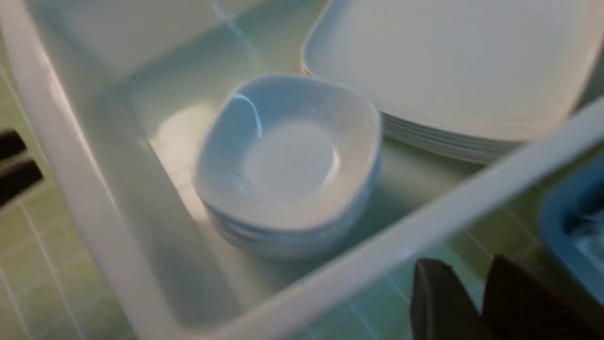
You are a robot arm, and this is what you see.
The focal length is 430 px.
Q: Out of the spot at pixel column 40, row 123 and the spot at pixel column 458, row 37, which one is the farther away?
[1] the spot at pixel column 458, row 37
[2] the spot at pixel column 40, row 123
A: [1]
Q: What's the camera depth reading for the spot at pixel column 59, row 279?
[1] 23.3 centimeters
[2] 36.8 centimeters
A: [2]
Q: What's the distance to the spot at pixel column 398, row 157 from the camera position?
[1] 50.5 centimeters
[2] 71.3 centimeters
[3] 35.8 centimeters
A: [3]
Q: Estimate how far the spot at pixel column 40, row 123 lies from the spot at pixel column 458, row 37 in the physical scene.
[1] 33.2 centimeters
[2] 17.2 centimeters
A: [1]
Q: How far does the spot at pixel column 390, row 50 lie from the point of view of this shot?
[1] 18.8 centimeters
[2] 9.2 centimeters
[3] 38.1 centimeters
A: [3]
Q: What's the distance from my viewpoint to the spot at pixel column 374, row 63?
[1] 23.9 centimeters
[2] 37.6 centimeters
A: [2]
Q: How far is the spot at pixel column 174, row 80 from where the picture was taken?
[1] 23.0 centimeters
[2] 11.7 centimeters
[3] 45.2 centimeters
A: [3]
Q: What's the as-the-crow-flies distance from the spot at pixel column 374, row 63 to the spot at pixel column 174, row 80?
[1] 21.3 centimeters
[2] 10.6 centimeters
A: [1]
